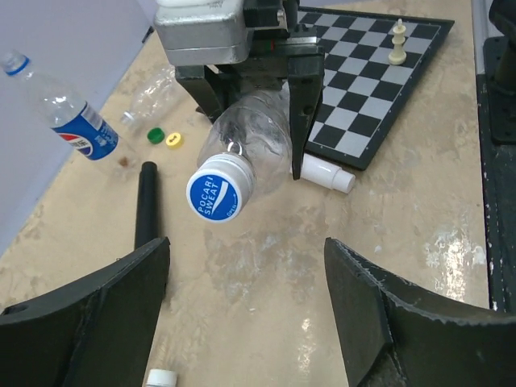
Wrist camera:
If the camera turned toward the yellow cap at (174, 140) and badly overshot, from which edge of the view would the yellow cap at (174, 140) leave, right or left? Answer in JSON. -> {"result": "right"}
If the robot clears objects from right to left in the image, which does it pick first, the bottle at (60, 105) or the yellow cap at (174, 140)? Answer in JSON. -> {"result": "the yellow cap"}
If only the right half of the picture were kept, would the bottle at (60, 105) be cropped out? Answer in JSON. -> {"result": "yes"}
